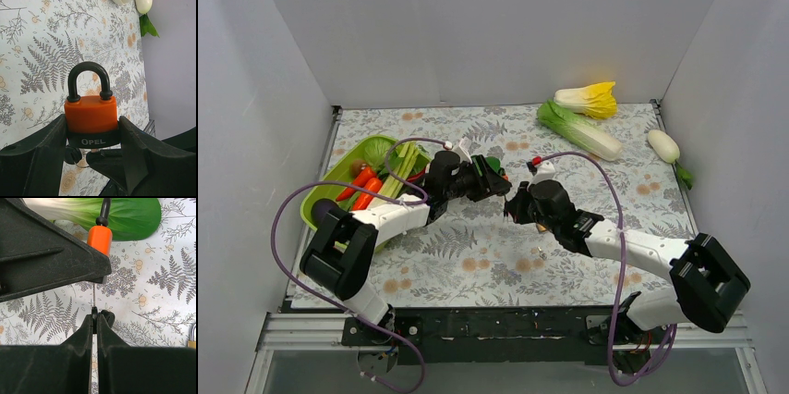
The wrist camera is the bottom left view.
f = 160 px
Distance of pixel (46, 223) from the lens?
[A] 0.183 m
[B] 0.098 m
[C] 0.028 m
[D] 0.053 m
[B] 0.098 m

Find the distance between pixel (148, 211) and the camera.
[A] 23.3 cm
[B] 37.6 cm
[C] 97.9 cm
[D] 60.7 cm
[A] 23.3 cm

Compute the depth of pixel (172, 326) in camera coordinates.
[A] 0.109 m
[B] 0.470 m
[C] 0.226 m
[C] 0.226 m

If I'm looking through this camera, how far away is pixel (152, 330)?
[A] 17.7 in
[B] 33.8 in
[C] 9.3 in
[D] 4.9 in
[C] 9.3 in

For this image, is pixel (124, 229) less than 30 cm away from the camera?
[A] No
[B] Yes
[B] Yes

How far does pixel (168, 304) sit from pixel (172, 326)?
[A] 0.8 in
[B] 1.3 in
[B] 1.3 in

